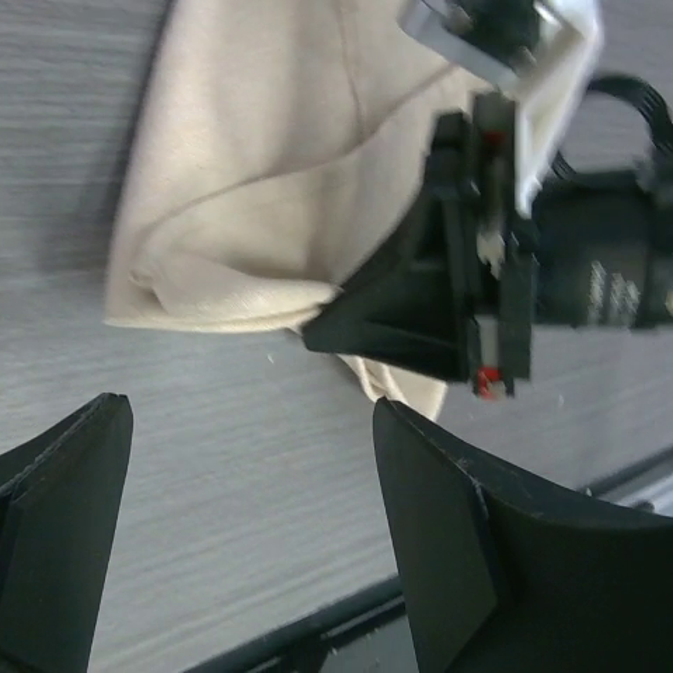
<question>Is the white cloth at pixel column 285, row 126 right of the gripper or left of it?
1. right
2. left</question>
<answer>1</answer>
